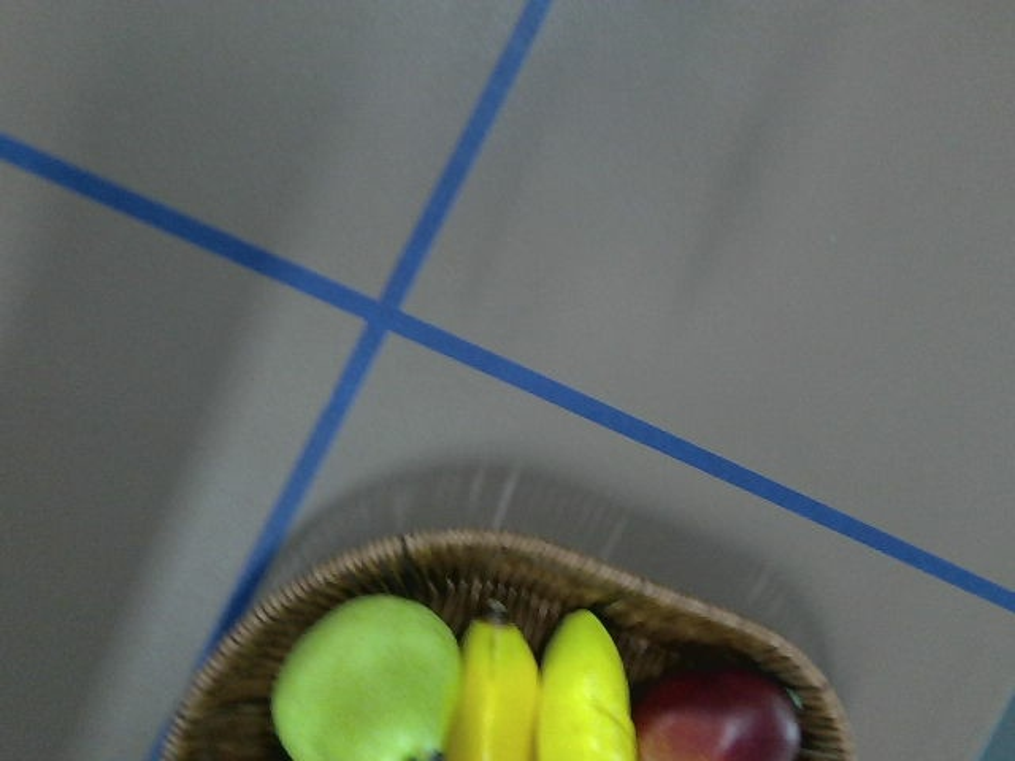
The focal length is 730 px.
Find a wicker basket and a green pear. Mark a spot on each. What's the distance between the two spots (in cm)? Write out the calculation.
Wicker basket: pixel (452, 571), depth ~ 31.2 cm
Green pear: pixel (365, 690), depth ~ 27.4 cm
Offset in the image plane ~ 4.6 cm
Depth offset = 31.2 - 27.4 = 3.8 cm
Distance = sqrt(offset in the image plane**2 + depth offset**2) = sqrt(4.6**2 + 3.8**2) = 6.0 cm
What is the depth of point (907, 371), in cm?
36.6
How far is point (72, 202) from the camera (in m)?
0.29
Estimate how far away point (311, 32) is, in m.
0.30
